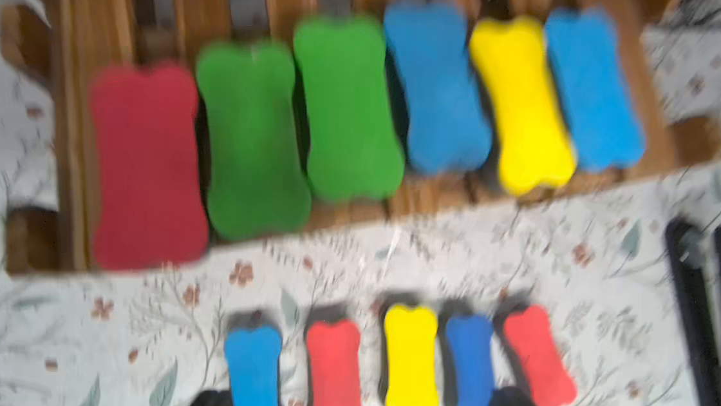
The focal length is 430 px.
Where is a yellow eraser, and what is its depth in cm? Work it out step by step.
Position in the image: (506, 44)
Edge pixels: (503, 21), (541, 185)
Apparent span = √((541 - 503)² + (185 - 21)²) = 168 px
Actual span ≈ 6.9 cm
Distance from the camera = focal length · actual span / apparent span = 430 · 6.9 / 168 = 17.7 cm
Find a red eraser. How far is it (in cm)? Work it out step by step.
Position in the image: (142, 104)
Edge pixels: (137, 69), (152, 266)
Apparent span = √((152 - 137)² + (266 - 69)²) = 198 px
Actual span ≈ 6.7 cm
Distance from the camera = focal length · actual span / apparent span = 430 · 6.7 / 198 = 14.6 cm
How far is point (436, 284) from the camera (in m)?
0.34
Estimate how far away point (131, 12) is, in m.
0.19
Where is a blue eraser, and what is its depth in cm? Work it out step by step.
Position in the image: (425, 31)
Edge pixels: (423, 4), (455, 171)
Apparent span = √((455 - 423)² + (171 - 4)²) = 170 px
Actual span ≈ 6.7 cm
Distance from the camera = focal length · actual span / apparent span = 430 · 6.7 / 170 = 16.9 cm
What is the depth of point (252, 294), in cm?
31.2
